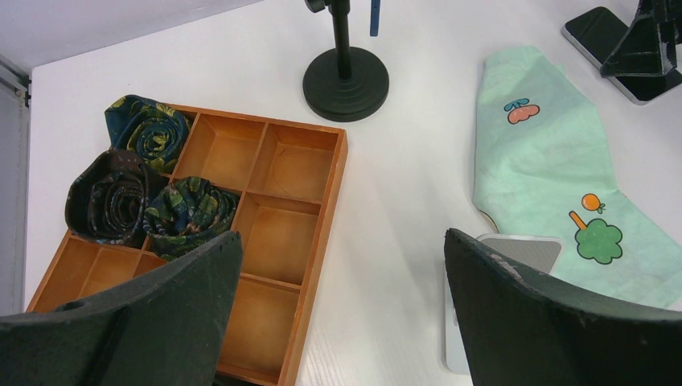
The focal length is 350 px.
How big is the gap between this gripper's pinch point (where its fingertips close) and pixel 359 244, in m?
0.233

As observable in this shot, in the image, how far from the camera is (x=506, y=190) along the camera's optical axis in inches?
14.47

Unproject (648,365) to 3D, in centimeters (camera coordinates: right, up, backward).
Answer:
(4.6, -2.6, -5.2)

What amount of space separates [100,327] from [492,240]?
239 mm

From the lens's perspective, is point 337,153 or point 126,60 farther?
point 126,60

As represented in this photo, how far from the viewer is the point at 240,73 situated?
478mm

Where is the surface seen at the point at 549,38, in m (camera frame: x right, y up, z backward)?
(0.274, 0.211, -0.465)

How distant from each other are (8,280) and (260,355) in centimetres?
32.7

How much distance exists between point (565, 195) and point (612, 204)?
0.049 meters

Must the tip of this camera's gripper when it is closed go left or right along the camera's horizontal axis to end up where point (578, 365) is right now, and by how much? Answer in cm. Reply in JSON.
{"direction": "right", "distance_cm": 4.5}

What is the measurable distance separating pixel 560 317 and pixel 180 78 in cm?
53.0

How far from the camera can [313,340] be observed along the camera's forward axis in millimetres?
346

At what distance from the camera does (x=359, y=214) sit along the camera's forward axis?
39.1 centimetres

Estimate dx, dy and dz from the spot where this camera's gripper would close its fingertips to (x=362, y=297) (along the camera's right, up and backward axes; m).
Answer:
(0.018, -0.087, -0.209)

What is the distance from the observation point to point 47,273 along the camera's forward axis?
340mm

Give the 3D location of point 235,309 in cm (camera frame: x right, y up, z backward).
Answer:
(-11.5, -11.9, -35.9)

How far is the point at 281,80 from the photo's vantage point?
1.536 ft

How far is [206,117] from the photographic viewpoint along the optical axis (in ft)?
1.323

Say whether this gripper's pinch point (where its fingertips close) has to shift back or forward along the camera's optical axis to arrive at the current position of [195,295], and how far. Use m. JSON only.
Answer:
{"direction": "back", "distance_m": 0.046}

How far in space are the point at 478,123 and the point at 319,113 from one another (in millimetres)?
194

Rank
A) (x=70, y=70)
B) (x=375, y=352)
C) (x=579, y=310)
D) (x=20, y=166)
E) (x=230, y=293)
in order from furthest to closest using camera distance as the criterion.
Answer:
1. (x=70, y=70)
2. (x=20, y=166)
3. (x=375, y=352)
4. (x=230, y=293)
5. (x=579, y=310)

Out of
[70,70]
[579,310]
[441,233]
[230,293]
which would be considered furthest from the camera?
[70,70]

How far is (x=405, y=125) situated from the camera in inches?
16.88

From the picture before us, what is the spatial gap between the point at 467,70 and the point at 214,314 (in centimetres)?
44.3

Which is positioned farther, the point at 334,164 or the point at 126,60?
the point at 126,60

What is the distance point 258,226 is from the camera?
1.276 feet
